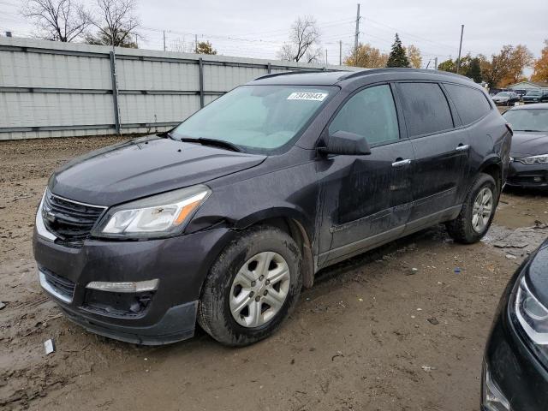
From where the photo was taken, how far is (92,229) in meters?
2.42

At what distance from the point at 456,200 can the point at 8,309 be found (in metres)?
4.17

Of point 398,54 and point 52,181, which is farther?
point 398,54

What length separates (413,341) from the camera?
2.99m

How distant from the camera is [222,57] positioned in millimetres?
15641

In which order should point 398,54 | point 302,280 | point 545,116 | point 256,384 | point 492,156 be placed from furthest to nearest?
1. point 398,54
2. point 545,116
3. point 492,156
4. point 302,280
5. point 256,384

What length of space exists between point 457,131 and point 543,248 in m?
2.45

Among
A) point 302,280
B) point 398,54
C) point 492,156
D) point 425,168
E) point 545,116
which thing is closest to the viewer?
point 302,280

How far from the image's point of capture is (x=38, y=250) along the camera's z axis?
2.72 metres

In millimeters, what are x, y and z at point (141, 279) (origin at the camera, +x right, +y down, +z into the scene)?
(-719, 403, 2342)

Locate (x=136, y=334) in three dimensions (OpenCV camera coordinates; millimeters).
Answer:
(-786, 737, 2465)

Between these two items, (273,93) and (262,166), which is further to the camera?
(273,93)

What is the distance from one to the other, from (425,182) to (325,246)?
1.35m

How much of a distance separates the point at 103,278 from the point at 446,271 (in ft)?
10.5

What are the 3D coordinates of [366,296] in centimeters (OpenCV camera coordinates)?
(78, 76, 361)

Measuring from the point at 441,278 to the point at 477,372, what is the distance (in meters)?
1.43

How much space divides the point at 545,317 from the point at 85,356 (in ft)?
8.35

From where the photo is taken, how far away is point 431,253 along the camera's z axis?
4.68 m

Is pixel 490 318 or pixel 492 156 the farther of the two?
pixel 492 156

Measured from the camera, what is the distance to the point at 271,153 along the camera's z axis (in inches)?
116

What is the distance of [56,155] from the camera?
410 inches

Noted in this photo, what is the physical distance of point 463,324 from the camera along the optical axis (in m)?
3.24

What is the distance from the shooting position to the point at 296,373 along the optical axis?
2.62 meters
